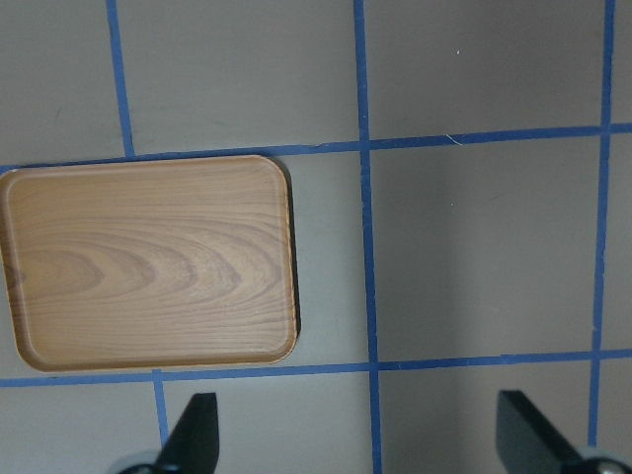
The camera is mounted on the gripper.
the spot at (543, 277) range from camera: 0.488 metres.
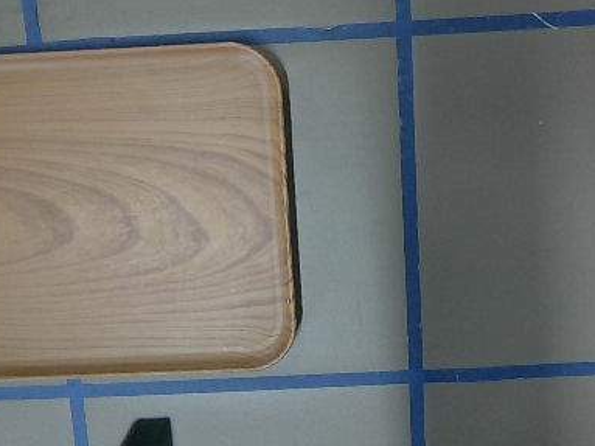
the spot at (294, 384) range from camera: 0.521 metres.
